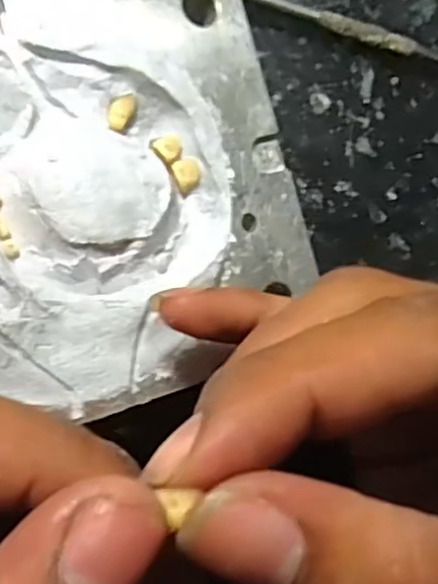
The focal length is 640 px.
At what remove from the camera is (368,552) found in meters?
0.081

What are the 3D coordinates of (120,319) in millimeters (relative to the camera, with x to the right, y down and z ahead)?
(-25, 7, 161)

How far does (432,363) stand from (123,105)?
112mm

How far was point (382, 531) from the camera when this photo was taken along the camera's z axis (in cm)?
8.2

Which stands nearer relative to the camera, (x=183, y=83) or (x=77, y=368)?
(x=77, y=368)

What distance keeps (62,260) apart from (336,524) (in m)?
0.102

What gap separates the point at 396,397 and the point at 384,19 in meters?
0.184

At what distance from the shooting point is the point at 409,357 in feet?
0.306

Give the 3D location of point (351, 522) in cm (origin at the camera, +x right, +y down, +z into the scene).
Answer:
(1.8, 3.1, 8.3)

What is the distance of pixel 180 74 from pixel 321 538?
0.133 meters

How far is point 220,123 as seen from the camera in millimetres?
180

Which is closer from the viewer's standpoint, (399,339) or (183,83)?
(399,339)

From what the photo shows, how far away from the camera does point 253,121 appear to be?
0.608 feet

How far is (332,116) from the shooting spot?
0.231 metres

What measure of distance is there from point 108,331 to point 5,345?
0.085ft

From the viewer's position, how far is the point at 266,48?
0.749 feet

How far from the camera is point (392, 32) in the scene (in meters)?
0.233

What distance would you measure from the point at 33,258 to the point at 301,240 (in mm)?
75

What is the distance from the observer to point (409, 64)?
0.784ft

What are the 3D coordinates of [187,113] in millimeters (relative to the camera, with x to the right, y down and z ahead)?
(-9, -46, 176)

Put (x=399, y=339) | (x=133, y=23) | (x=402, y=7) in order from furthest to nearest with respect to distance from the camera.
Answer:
1. (x=402, y=7)
2. (x=133, y=23)
3. (x=399, y=339)

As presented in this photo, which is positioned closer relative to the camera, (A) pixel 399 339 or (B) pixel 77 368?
(A) pixel 399 339

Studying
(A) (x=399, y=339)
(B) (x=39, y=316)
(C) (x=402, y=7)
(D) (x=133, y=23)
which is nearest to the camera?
(A) (x=399, y=339)
